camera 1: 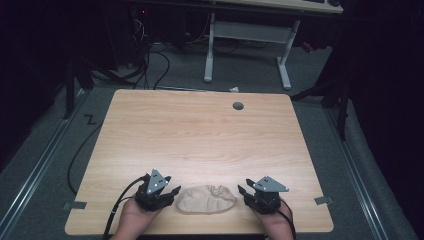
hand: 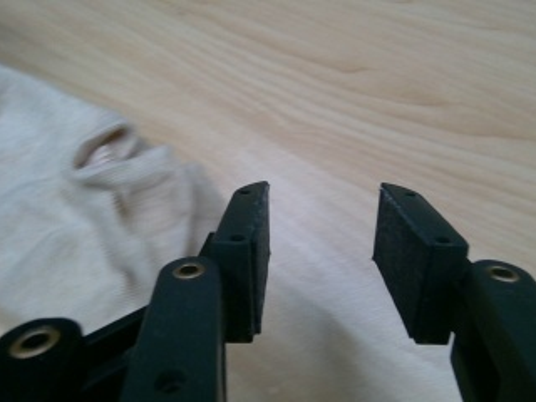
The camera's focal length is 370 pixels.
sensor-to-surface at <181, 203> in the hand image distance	6.2 inches
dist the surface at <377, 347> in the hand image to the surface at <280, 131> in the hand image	4.3 inches
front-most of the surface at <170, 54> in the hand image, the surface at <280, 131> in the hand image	the surface at <280, 131> in the hand image
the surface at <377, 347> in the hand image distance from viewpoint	4.7 inches
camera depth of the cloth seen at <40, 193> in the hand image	6.3 inches
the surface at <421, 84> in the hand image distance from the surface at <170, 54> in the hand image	5.9 inches
